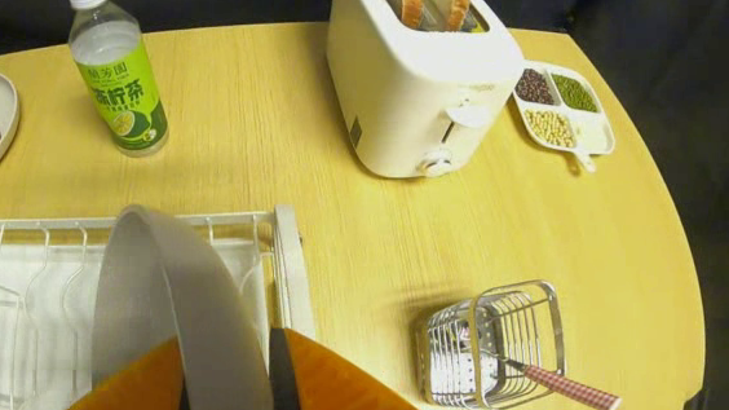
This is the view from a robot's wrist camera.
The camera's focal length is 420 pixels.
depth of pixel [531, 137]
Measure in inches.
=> 19.4 in
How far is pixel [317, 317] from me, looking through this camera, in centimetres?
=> 34.8 cm
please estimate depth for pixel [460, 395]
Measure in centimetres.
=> 29.2 cm
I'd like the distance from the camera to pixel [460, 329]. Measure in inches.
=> 12.2 in
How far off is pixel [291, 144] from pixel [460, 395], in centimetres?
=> 31.5 cm
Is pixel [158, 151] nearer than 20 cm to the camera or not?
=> nope
